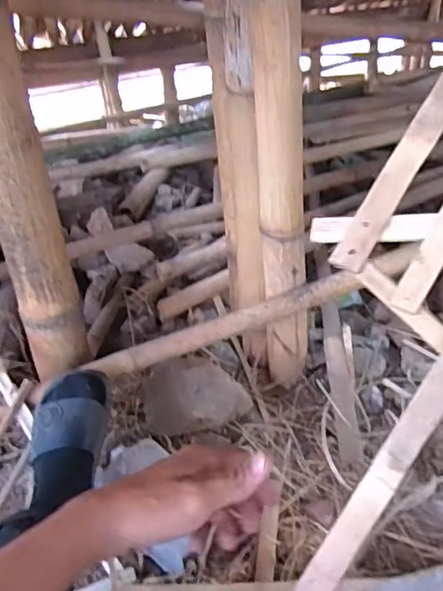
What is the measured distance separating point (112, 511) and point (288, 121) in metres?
0.67

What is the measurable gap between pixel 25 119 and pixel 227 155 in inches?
15.38

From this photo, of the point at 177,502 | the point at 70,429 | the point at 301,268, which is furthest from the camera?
the point at 301,268

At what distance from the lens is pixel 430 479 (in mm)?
960

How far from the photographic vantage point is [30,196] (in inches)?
34.30

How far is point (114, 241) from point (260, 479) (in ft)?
4.12

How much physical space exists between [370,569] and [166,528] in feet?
1.94

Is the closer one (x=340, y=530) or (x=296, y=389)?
(x=340, y=530)

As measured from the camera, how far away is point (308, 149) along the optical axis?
198.9 centimetres

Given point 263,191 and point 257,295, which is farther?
point 257,295

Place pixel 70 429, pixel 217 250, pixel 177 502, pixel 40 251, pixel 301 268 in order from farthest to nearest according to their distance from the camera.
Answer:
pixel 217 250 > pixel 301 268 > pixel 40 251 > pixel 70 429 > pixel 177 502

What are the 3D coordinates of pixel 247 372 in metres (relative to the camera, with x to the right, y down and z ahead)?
(0.054, 0.161, 1.226)

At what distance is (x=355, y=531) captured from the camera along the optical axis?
0.40 meters

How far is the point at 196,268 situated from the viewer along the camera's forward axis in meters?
1.48

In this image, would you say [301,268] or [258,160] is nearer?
[258,160]

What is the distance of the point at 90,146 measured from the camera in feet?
8.31

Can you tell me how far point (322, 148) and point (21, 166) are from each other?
140.4 cm

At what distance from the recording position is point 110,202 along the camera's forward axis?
2047 mm

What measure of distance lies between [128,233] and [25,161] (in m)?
0.72

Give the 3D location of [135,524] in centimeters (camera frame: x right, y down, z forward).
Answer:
(-6.0, 15.5, 39.4)

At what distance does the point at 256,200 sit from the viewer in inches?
39.79

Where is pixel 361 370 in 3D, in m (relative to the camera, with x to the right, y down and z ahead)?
(0.284, 0.149, 1.169)

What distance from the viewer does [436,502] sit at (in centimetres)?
95.2
